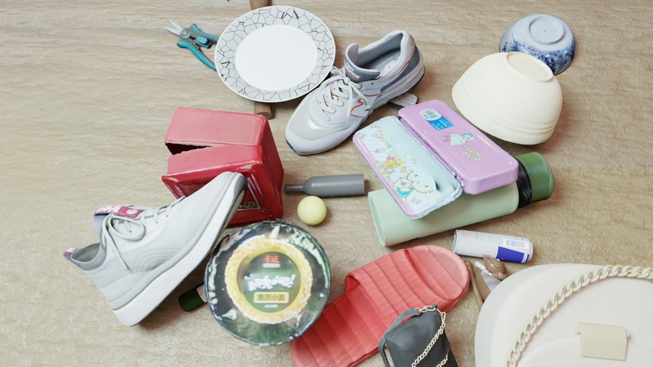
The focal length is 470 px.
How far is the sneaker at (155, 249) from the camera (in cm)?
55.4
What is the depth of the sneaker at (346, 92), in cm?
65.9
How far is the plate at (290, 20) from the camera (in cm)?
74.0
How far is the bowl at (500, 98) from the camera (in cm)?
64.2
